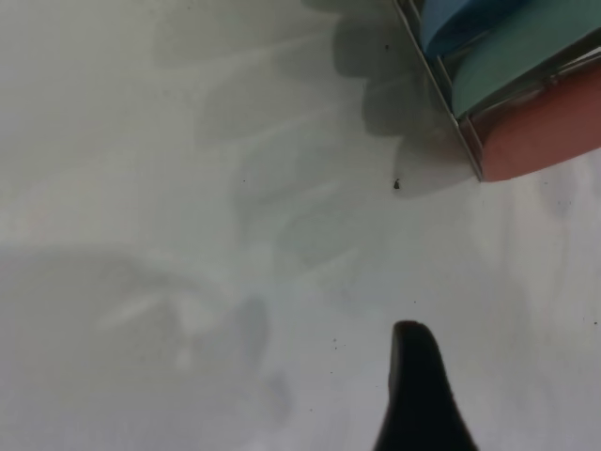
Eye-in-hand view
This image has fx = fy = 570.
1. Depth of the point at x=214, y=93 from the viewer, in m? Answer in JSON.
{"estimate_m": 0.278}
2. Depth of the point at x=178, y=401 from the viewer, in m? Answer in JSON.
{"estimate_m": 0.259}
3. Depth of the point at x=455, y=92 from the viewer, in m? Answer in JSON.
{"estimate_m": 0.277}
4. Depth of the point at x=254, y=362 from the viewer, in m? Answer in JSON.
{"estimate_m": 0.274}
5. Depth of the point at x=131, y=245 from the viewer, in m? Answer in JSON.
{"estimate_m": 0.256}
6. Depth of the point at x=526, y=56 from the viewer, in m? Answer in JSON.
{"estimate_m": 0.224}
